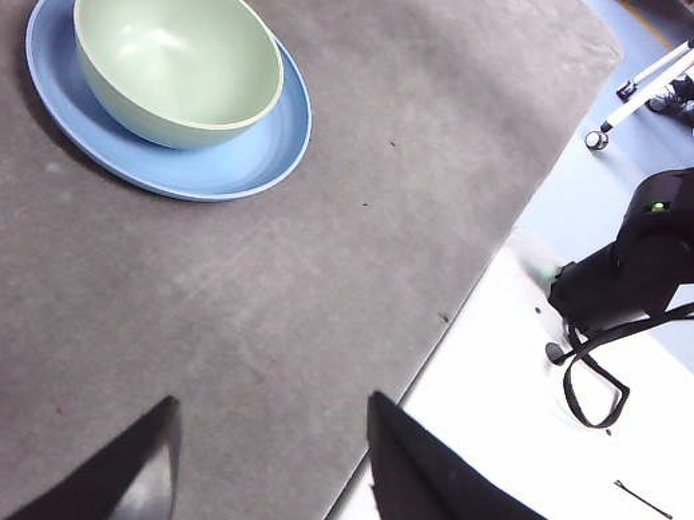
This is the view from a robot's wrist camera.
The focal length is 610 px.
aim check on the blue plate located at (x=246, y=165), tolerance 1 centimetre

No.

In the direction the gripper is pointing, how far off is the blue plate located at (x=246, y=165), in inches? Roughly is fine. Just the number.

13

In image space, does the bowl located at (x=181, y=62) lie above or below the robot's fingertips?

Above.

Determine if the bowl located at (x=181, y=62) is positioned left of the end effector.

Yes.

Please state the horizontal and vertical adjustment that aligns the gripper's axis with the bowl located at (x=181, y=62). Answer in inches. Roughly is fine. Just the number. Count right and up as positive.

(-3, 2)

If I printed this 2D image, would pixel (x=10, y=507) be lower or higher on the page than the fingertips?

Lower.

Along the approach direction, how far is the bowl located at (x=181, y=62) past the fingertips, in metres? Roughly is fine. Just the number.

0.38

